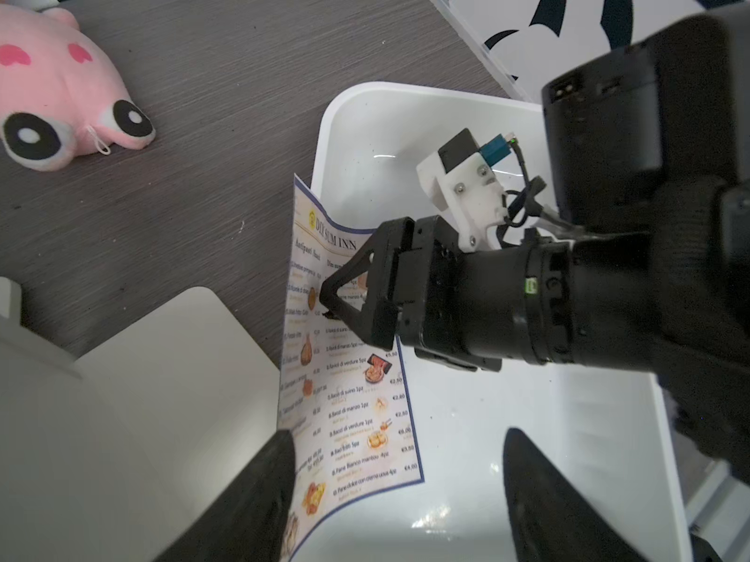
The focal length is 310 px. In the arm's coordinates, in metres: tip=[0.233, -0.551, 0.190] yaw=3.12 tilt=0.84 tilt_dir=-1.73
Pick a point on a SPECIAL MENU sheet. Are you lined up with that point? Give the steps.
SPECIAL MENU sheet: pixel (344, 408)
Spot straight below the gripper: (360, 416)
Error right in the picture ~ -0.012 m
Error up in the picture ~ 0.006 m
Picture right, in the arm's axes = (cos(yaw), sin(yaw)) = (cos(3.12), sin(3.12)) = (-1.000, 0.022)
Picture up, in the arm's axes = (-sin(yaw), cos(yaw)) = (-0.022, -1.000)
Move = error right * picture right + error up * picture up = -0.012 * (-1.000, 0.022) + 0.006 * (-0.022, -1.000) = (0.012, -0.006) m
Goal = tip + move = (0.233, -0.551) + (0.012, -0.006) = (0.245, -0.557) m
Distance to move = sqrt(0.012**2 + (-0.006)**2) = 0.013 m
Lined up (within 0.02 m)? 0.013 < 0.02, so yes
